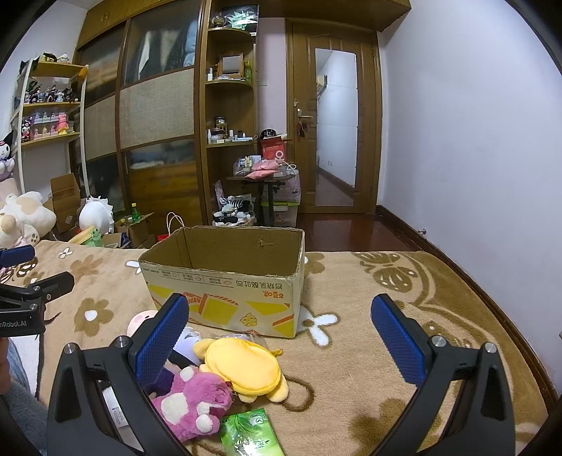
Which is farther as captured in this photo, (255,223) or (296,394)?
(255,223)

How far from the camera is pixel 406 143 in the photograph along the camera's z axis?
1461 mm

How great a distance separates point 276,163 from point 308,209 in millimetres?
961

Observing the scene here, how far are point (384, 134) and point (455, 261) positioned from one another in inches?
54.09

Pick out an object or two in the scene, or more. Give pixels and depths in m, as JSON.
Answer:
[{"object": "brown flower-patterned fleece blanket", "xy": [351, 350], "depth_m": 0.252}]

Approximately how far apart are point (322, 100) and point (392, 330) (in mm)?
2098

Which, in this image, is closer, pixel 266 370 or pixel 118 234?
pixel 266 370

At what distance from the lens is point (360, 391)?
193 mm

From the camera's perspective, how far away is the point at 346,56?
1494 millimetres

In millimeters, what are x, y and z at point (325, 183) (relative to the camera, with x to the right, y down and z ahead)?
(443, -480, 2037)

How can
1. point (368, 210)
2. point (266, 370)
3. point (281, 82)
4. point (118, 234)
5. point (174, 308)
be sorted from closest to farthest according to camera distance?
point (174, 308) < point (266, 370) < point (118, 234) < point (281, 82) < point (368, 210)

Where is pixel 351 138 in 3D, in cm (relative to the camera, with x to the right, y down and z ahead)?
(67.6, -89.5, 184.4)

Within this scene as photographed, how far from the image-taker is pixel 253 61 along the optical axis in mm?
1206

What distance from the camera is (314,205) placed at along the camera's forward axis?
6.828 ft

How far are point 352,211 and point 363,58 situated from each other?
1605 mm

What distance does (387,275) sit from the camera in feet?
1.34

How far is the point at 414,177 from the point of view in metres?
1.43

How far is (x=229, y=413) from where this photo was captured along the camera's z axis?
0.18m
